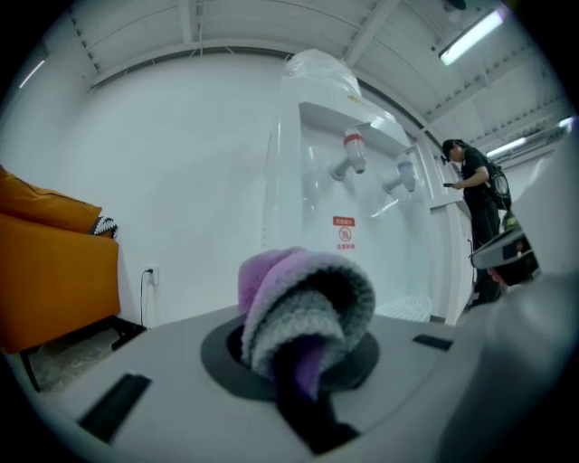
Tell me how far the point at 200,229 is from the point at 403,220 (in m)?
0.706

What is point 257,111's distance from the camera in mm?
728

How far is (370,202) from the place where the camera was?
0.626 ft

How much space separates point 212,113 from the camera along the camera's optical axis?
2.140 feet

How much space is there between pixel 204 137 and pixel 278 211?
86.2cm

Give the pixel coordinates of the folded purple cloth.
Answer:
[308, 307]

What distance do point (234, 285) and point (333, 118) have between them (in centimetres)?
64.8

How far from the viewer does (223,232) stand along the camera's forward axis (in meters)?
0.588

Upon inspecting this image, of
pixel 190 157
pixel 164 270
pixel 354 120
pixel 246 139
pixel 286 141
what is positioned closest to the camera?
pixel 286 141

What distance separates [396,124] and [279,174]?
0.317m

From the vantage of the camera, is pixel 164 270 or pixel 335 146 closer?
pixel 335 146

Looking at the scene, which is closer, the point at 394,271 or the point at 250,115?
the point at 394,271

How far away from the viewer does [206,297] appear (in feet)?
1.714

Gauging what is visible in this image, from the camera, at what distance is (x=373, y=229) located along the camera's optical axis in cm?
18.3

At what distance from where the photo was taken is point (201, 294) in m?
0.519

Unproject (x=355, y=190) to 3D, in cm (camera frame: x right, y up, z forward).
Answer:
(10.4, 6.1, 18.7)

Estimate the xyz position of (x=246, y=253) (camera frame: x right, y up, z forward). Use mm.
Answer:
(-183, -102, 600)

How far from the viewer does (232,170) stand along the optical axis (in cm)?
63.9
